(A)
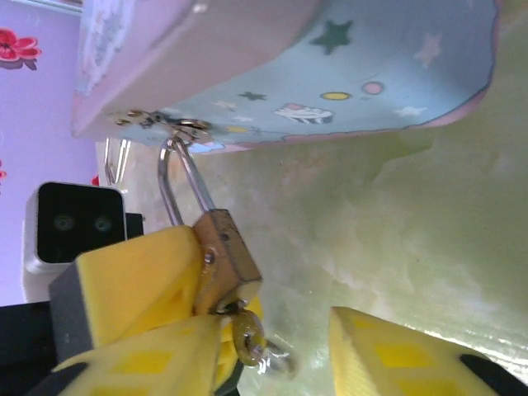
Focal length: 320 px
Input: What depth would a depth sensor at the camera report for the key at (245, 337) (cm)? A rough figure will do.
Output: The camera is 9 cm from the key at (245, 337).
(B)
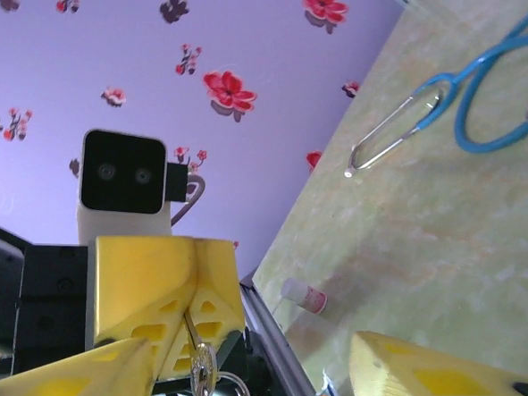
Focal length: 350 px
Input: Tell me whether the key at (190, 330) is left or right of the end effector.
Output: Confirmed: left.
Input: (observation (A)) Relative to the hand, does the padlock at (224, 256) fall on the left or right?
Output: Left!
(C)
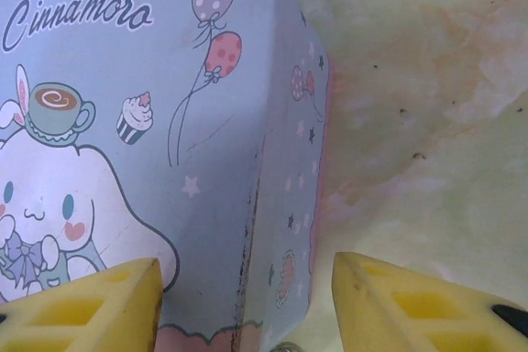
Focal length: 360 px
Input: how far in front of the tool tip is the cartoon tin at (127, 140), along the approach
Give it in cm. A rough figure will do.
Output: I'd say 3 cm.
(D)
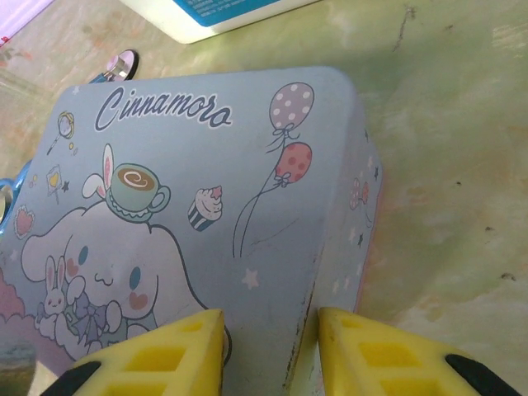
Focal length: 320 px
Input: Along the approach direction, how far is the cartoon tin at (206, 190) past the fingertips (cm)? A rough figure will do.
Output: Approx. 3 cm.
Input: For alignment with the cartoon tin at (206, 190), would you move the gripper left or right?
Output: Hmm, left.
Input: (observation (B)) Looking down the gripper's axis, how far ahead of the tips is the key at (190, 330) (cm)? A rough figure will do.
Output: I'd say 2 cm.
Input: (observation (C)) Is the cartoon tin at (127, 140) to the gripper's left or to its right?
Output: From what I can see, left.
